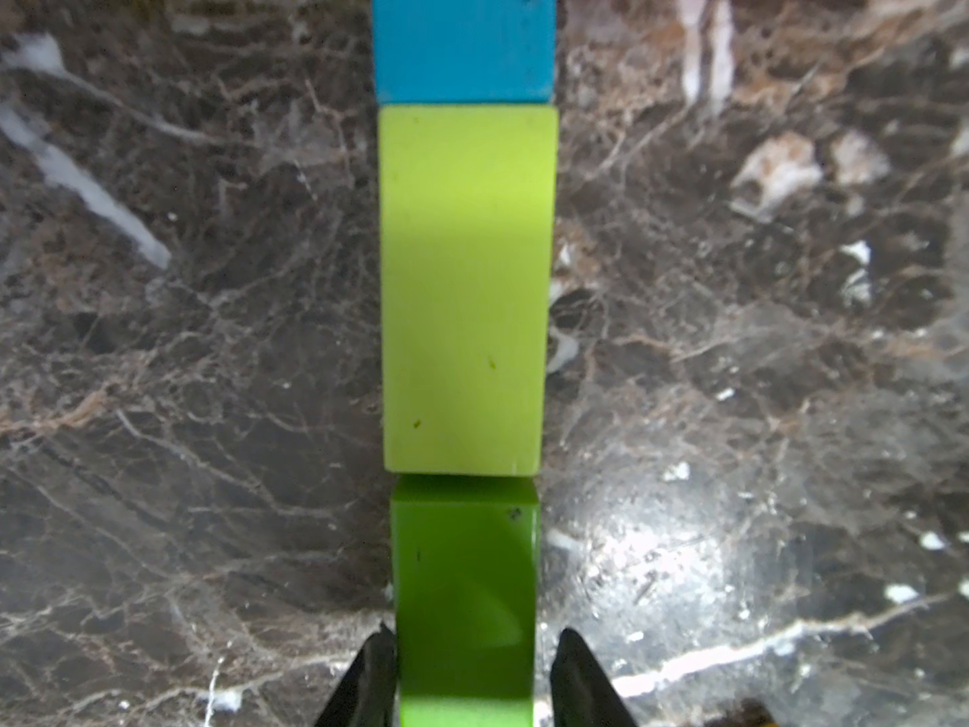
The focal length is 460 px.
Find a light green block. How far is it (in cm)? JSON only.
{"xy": [465, 161], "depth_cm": 7.6}
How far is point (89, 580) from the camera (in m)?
0.111
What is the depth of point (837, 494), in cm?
10.0
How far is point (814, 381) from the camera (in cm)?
9.5
